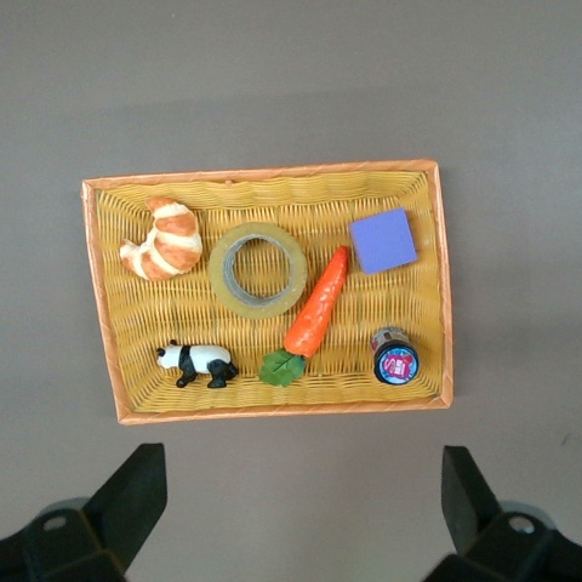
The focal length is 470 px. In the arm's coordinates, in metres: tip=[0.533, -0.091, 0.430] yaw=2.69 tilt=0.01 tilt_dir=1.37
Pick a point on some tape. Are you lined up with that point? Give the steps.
Tape: at (255, 308)
Going straight down, the gripper lands at: (324, 315)
Gap right in the image ~ -0.079 m
Gap up in the image ~ 0.012 m
Image right, in the arm's axes = (cos(yaw), sin(yaw)) = (cos(2.69), sin(2.69)) = (-0.900, 0.436)
Image up, in the arm's axes = (-sin(yaw), cos(yaw)) = (-0.436, -0.900)
Move = gap right * image right + gap up * image up = -0.079 * (-0.900, 0.436) + 0.012 * (-0.436, -0.900) = (0.066, -0.045) m
Target = tip + move = (0.533, -0.091) + (0.066, -0.045) = (0.599, -0.136) m
Length of the move = sqrt(0.066**2 + (-0.045)**2) = 0.080 m
Lined up (within 0.02 m)? 0.080 >= 0.02, so no
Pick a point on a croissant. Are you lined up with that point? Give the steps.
Croissant: at (172, 247)
Going straight down, the gripper lands at: (324, 315)
Gap right in the image ~ -0.170 m
Gap up in the image ~ 0.083 m
Image right, in the arm's axes = (cos(yaw), sin(yaw)) = (cos(2.69), sin(2.69)) = (-0.900, 0.436)
Image up, in the arm's axes = (-sin(yaw), cos(yaw)) = (-0.436, -0.900)
Move = gap right * image right + gap up * image up = -0.170 * (-0.900, 0.436) + 0.083 * (-0.436, -0.900) = (0.117, -0.149) m
Target = tip + move = (0.533, -0.091) + (0.117, -0.149) = (0.650, -0.240) m
Length of the move = sqrt(0.117**2 + (-0.149)**2) = 0.189 m
Lined up (within 0.02 m)? 0.189 >= 0.02, so no
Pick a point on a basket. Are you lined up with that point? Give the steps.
Basket: at (312, 200)
Going straight down, the gripper lands at: (324, 315)
Gap right in the image ~ -0.011 m
Gap up in the image ~ 0.136 m
Image right, in the arm's axes = (cos(yaw), sin(yaw)) = (cos(2.69), sin(2.69)) = (-0.900, 0.436)
Image up, in the arm's axes = (-sin(yaw), cos(yaw)) = (-0.436, -0.900)
Move = gap right * image right + gap up * image up = -0.011 * (-0.900, 0.436) + 0.136 * (-0.436, -0.900) = (-0.049, -0.127) m
Target = tip + move = (0.533, -0.091) + (-0.049, -0.127) = (0.484, -0.218) m
Length of the move = sqrt((-0.049)**2 + (-0.127)**2) = 0.136 m
Lined up (within 0.02 m)? 0.136 >= 0.02, so no
